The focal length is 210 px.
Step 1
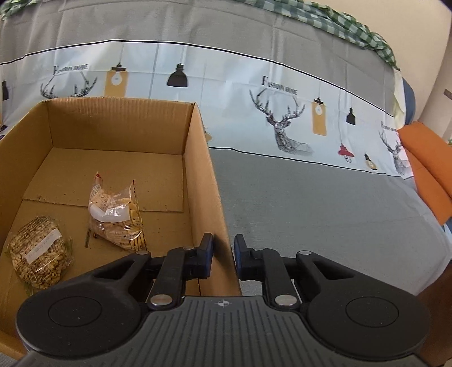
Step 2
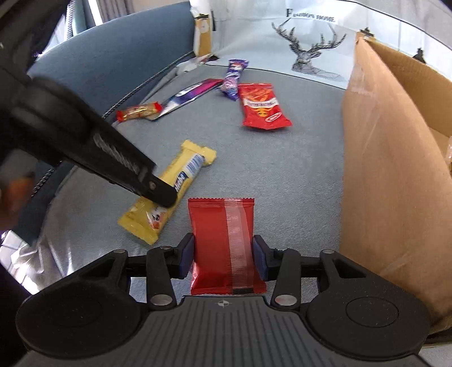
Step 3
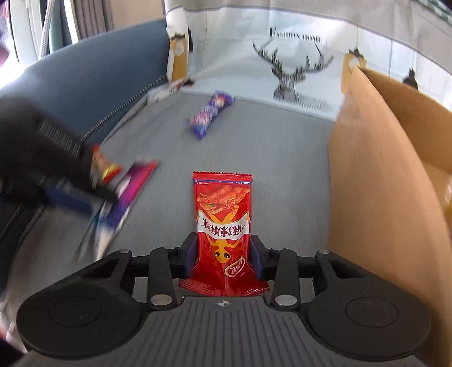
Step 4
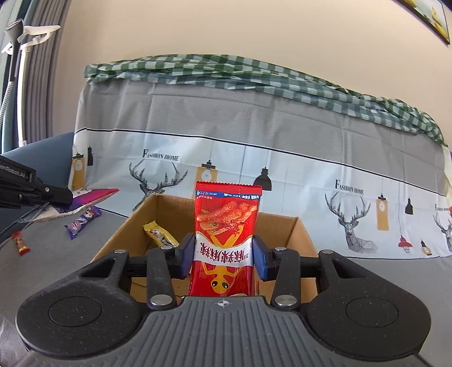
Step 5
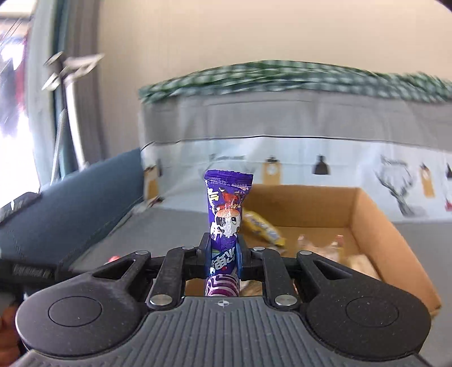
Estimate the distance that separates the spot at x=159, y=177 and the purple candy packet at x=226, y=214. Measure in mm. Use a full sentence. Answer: The real-world distance between the spot at x=159, y=177 and the purple candy packet at x=226, y=214 is approximately 694 millimeters.
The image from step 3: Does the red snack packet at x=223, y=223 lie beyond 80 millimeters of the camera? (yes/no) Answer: Yes.
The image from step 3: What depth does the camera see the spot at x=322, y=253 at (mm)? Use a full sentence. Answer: Measured from the camera, the spot at x=322, y=253 is 87 millimeters away.
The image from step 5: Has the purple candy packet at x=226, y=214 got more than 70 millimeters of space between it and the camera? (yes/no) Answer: Yes.
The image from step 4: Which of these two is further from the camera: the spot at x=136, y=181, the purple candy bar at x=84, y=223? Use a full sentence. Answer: Seen from the camera, of the spot at x=136, y=181 and the purple candy bar at x=84, y=223 the further one is the spot at x=136, y=181.
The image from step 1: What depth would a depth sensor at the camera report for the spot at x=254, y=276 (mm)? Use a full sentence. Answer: In camera coordinates, the spot at x=254, y=276 has a depth of 93 millimeters.
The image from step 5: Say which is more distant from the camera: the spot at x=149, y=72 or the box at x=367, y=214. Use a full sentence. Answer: When the spot at x=149, y=72 and the box at x=367, y=214 are compared by camera distance, the farther is the spot at x=149, y=72.
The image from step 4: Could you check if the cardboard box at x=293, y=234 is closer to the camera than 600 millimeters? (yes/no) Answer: Yes.
